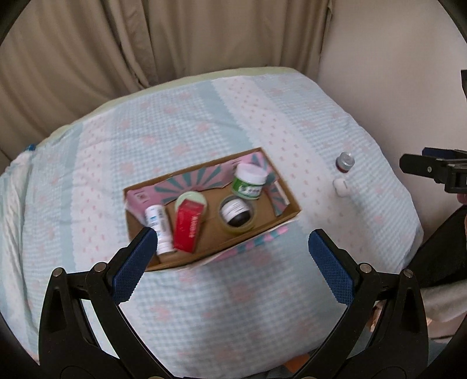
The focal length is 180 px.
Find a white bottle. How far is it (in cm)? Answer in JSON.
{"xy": [156, 216], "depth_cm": 35.2}
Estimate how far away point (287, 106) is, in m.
0.646
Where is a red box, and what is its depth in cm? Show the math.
Position in the image: (190, 211)
Edges: (175, 223), (199, 228)
Apparent size = √((199 − 175)² + (228 − 223)²) = 25 px
Real size ≈ 4.6 cm
Distance = focal length × real size / apparent size = 180 × 4.6 / 25 = 33.1 cm
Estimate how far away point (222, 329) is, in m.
0.277
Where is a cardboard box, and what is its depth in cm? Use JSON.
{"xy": [214, 240], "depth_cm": 37.6}
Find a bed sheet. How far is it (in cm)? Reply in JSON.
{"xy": [237, 316], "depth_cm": 29.4}
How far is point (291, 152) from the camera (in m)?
0.530
